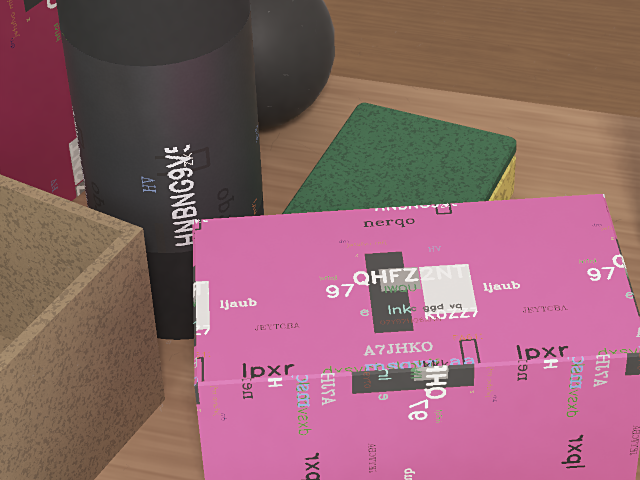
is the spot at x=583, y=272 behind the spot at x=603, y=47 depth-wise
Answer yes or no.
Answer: No
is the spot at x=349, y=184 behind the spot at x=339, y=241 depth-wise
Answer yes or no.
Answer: Yes
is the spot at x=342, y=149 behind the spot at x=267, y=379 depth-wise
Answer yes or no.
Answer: Yes
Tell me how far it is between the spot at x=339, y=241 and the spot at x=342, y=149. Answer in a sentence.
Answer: I'd say 11.4 cm.
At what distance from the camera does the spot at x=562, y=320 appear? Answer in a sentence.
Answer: I'd say 48.9 cm.
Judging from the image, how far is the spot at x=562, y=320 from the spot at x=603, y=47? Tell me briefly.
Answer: Roughly 156.0 cm.
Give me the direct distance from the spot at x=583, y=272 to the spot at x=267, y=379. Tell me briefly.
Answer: Close to 10.1 cm.
